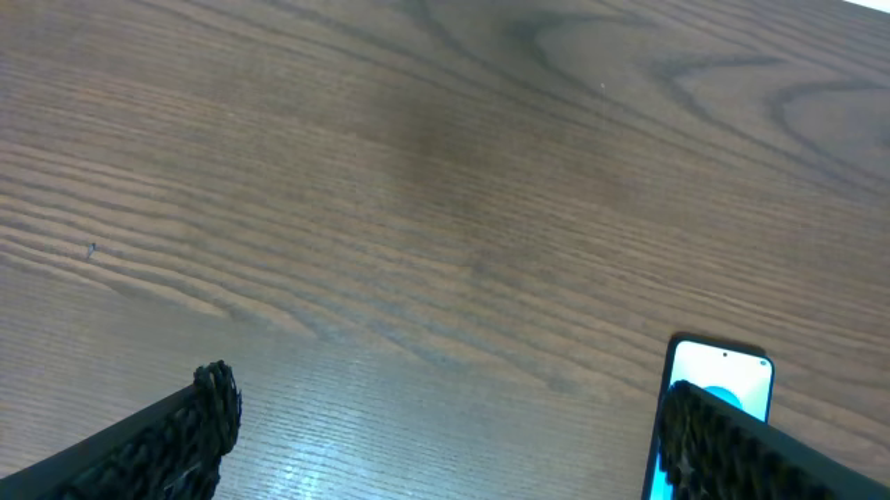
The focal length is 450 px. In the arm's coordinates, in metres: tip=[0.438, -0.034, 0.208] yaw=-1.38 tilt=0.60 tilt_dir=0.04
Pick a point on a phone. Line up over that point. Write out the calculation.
Phone: pixel (725, 365)
Going straight down, the gripper lands at: (413, 342)
Gap right in the picture ~ 0.220 m
Gap up in the picture ~ -0.016 m
Picture right, in the arm's axes = (cos(yaw), sin(yaw)) = (cos(-1.38), sin(-1.38)) = (0.190, -0.982)
Picture up, in the arm's axes = (-sin(yaw), cos(yaw)) = (0.982, 0.190)
Move = gap right * picture right + gap up * picture up = 0.220 * (0.190, -0.982) + (-0.016) * (0.982, 0.190) = (0.026, -0.219) m
Goal = tip + move = (0.438, -0.034) + (0.026, -0.219) = (0.464, -0.253) m
Length of the move = sqrt(0.026**2 + (-0.219)**2) = 0.221 m
Lined up already (within 0.02 m)? 0.221 >= 0.02, so no
